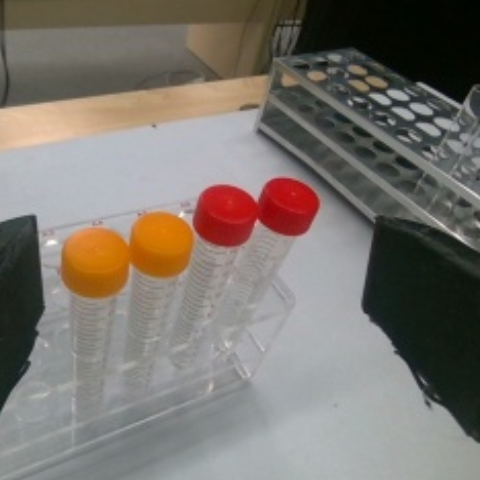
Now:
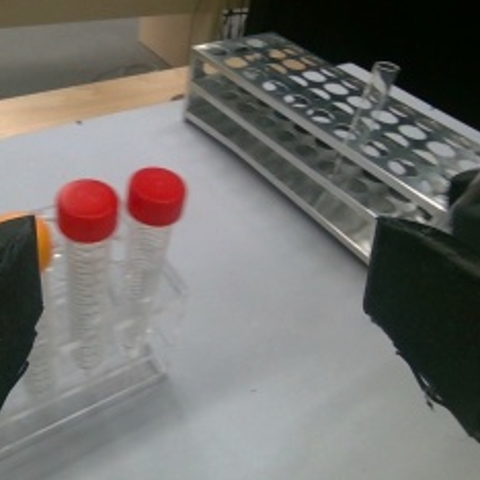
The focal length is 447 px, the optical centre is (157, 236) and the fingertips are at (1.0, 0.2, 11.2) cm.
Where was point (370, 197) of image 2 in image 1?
[455, 221]
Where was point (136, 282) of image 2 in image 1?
[246, 288]
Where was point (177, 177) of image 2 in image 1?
[308, 189]
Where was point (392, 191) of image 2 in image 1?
out of view
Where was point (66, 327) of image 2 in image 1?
[173, 328]
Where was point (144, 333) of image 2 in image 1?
[239, 338]
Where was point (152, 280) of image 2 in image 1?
[262, 287]
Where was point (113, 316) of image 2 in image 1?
[220, 320]
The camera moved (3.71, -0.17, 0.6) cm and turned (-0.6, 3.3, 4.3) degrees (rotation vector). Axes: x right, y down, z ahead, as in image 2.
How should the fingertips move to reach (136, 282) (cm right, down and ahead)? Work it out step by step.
Same point in image 1: (246, 288)
Lens distortion: small
Corrected for the turn = (246, 288) rotated by (0.6, -3.3, -4.3) degrees = (223, 277)
Disparity in x = 223 - 136 = 87 px
Pixels from centre = 223 - 157 = 66 px
Depth = (focal length × move right - pixels from centre × move ahead) / disparity = (447 × 3.71 - 66 × 0.6) / 87 = (1658.37 - 39.6) / 87 = 1618.77 / 87 = 18.6 cm
Right of the camera = (x - centre x) × depth / focal length = (136 - 157) × 18.6 / 447 = -0.9 cm
Down from the camera = (y - centre y) × depth / focal length = (282 - 236) × 18.6 / 447 = 1.9 cm
From the fingertips = (right, down, depth) - fingertips = (-0.9, 1.9, 18.6) - (1.0, 0.2, 11.2) = (-1.9, 1.7, 7.4) cm
Between the fingers? no
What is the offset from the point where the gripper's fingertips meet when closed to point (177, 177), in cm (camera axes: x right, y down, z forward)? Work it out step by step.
Same point in image 1: (308, 189)
Lens distortion: small
Corrected for the turn = (308, 189) rotated by (0.6, -3.3, -4.3) degrees = (276, 175)
Disparity in x = 276 - 177 = 99 px
Pixels from centre = 276 - 157 = 119 px
Depth = (focal length × move right - pixels from centre × move ahead) / disparity = (447 × 3.71 - 119 × 0.6) / 99 = (1658.37 - 71.4) / 99 = 1586.97 / 99 = 16.0 cm
Right of the camera = (x - centre x) × depth / focal length = (177 - 157) × 16.0 / 447 = 0.7 cm
Down from the camera = (y - centre y) × depth / focal length = (177 - 236) × 16.0 / 447 = -2.1 cm
From the fingertips = (right, down, depth) - fingertips = (0.7, -2.1, 16.0) - (1.0, 0.2, 11.2) = (-0.3, -2.3, 4.8) cm
Between the fingers? no
